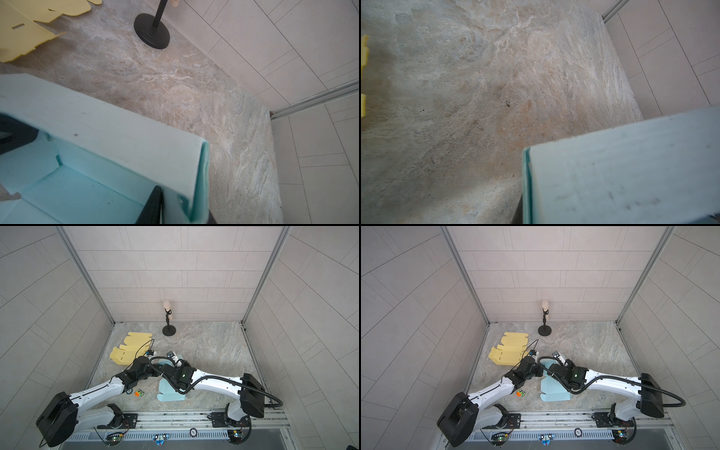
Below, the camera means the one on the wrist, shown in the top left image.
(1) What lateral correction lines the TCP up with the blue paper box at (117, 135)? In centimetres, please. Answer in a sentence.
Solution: I need to move sideways to line up with the blue paper box at (117, 135), and the move is 3.6 centimetres left.
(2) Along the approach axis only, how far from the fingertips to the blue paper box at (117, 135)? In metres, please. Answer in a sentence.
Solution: The forward offset of the blue paper box at (117, 135) from the gripper's fingertips along the gripper's axis is 0.009 metres.
